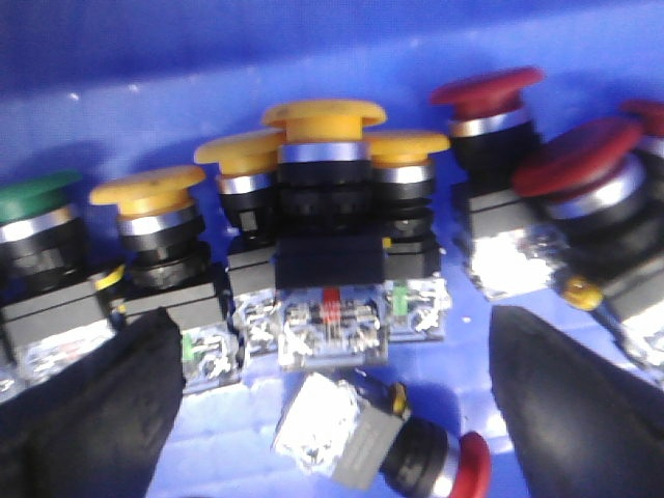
| viewer distance to the spot at <632, 48> (inches) | 8 |
| real distance the spot at <632, 48> to the spot at <355, 359> (inches) | 6 |
| less depth (the spot at <310, 140> vs the spot at <84, 263>) | spot at <310, 140> |
